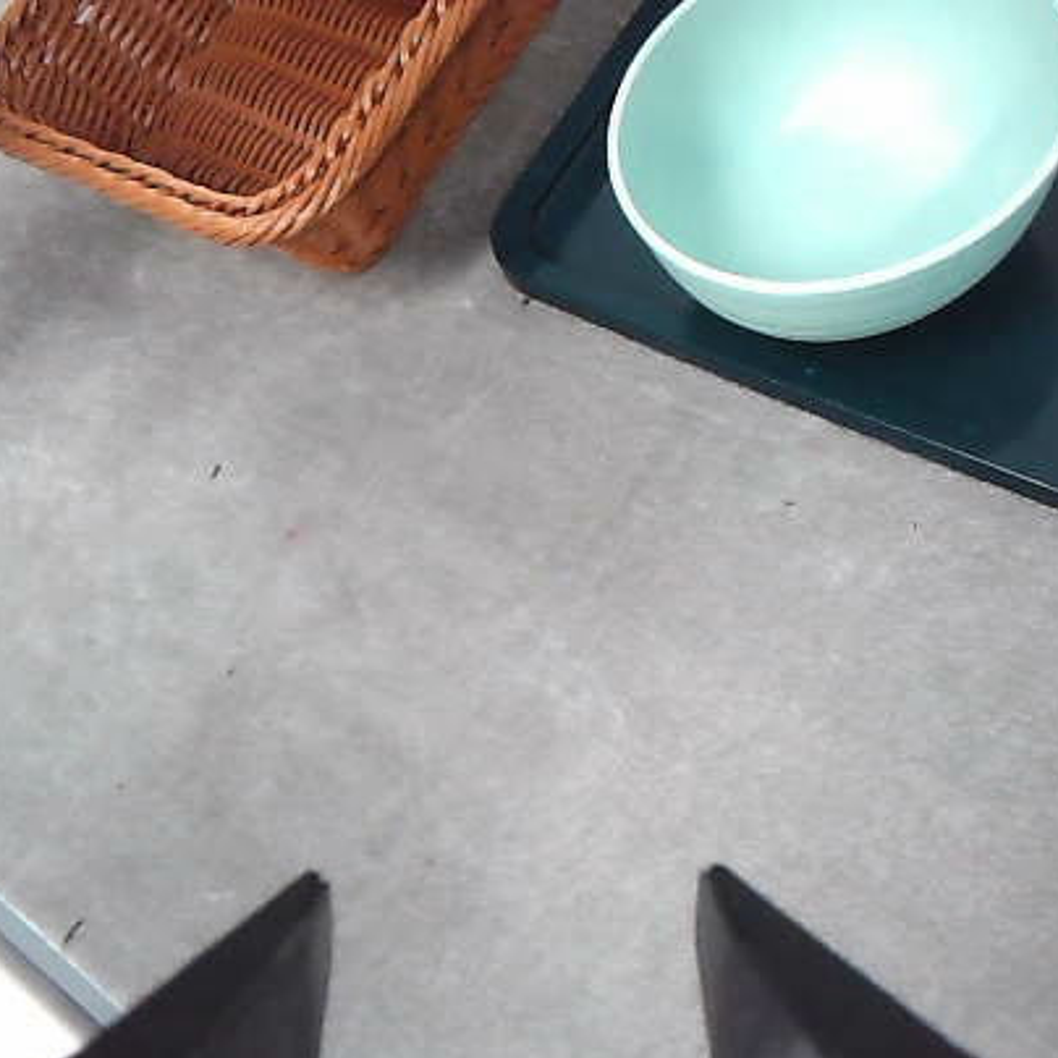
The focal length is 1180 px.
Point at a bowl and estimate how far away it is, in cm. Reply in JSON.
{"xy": [841, 155], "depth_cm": 36.2}
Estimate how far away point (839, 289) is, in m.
0.283
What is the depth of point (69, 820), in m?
0.377
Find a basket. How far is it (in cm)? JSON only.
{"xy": [242, 106], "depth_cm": 45.9}
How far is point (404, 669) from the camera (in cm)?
35.6
